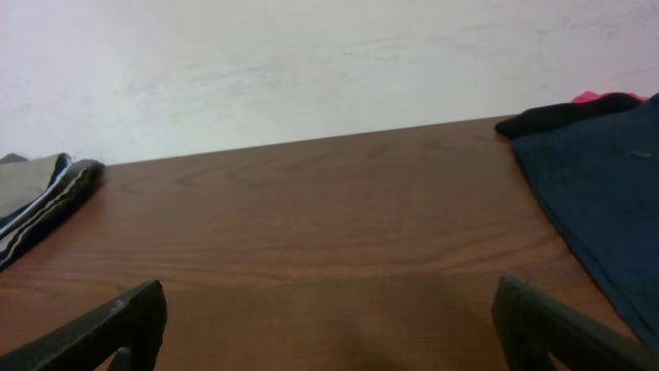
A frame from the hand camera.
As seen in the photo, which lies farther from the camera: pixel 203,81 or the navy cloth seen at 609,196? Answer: pixel 203,81
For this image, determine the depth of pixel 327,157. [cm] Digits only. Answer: 54.1
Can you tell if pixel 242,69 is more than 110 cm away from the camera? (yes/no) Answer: No.
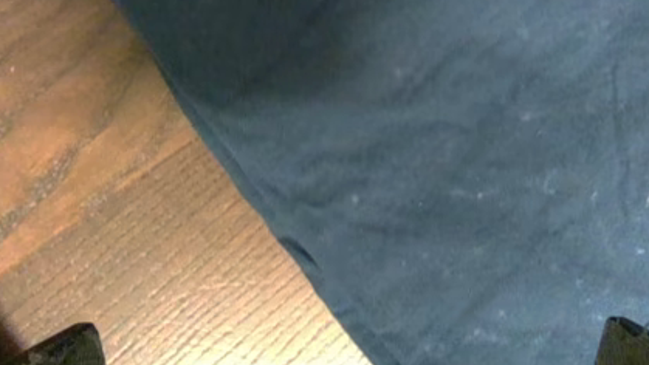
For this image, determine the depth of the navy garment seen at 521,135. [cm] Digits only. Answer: 20.8
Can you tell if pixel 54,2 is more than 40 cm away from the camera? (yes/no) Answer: No.
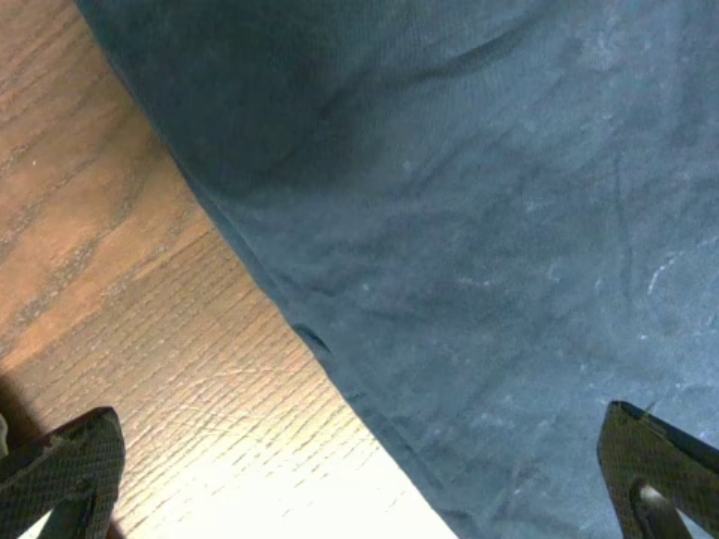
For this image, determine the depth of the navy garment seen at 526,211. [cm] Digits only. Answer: 21.2
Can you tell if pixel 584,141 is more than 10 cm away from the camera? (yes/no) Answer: Yes.
